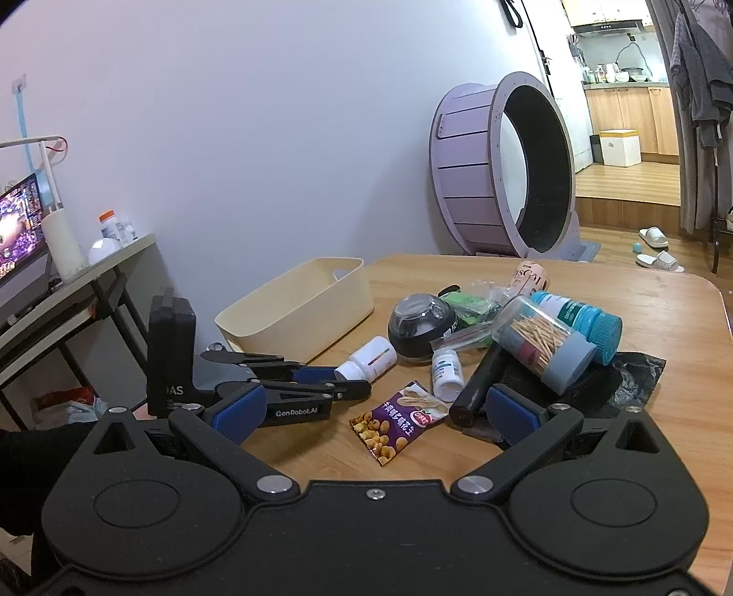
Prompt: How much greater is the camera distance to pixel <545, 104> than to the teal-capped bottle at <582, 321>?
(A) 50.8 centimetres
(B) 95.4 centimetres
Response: (B) 95.4 centimetres

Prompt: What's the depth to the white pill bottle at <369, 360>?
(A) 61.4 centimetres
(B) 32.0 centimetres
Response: (B) 32.0 centimetres

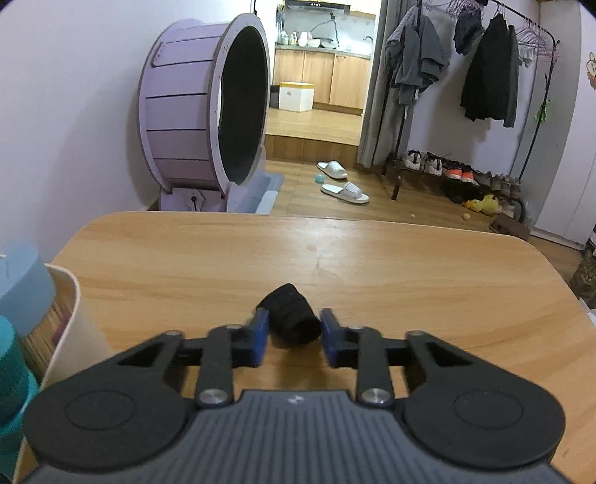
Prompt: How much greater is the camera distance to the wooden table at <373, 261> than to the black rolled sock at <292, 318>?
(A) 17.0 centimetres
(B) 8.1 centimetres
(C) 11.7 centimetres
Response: (B) 8.1 centimetres

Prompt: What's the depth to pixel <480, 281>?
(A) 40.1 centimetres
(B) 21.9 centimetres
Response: (B) 21.9 centimetres

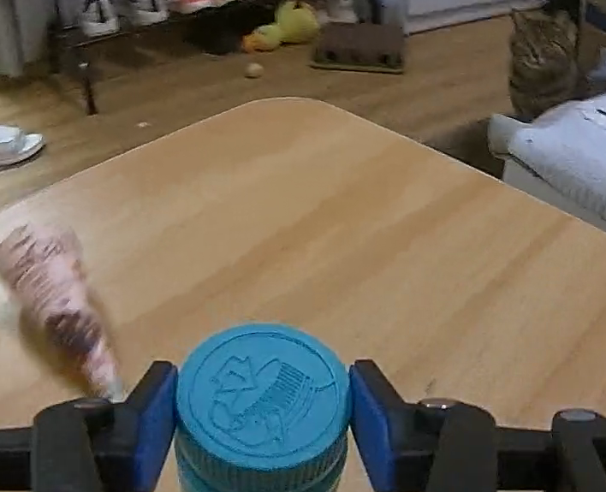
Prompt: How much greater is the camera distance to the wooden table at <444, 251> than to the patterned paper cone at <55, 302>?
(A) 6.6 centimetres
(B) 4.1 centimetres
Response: (A) 6.6 centimetres

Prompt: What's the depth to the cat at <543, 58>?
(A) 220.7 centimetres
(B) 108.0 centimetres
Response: (B) 108.0 centimetres

